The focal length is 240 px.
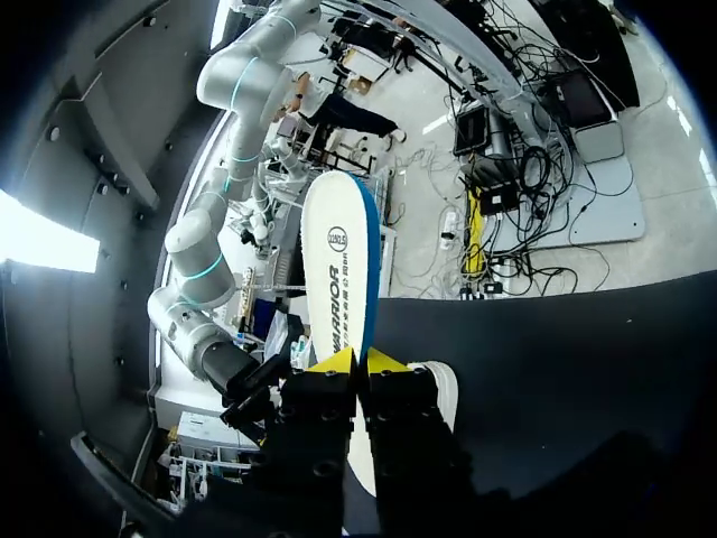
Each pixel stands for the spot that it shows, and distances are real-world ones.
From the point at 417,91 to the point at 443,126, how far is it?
0.870 m

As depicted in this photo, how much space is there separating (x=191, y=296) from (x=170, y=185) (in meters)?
4.792

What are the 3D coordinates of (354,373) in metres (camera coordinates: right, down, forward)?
(-0.003, 0.050, 0.099)

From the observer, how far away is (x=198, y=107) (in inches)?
132.42

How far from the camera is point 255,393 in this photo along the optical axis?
0.834 ft

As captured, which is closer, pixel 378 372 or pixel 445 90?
pixel 378 372

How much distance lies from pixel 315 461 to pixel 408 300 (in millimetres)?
373

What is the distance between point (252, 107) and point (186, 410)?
4830 millimetres

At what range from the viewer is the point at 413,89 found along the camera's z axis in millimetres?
2064

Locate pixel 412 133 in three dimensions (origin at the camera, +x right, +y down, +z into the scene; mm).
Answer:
(477, -1196, 1911)

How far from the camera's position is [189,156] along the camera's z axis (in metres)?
3.544

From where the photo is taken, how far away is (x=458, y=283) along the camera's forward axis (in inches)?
47.19

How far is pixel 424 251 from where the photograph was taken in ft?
4.915

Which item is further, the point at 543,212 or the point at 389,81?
the point at 389,81

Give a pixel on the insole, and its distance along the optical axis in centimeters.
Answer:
[340,269], 11.6 centimeters

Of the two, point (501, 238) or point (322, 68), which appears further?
point (322, 68)

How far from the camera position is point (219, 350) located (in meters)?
0.284

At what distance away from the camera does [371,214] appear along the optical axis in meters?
0.098
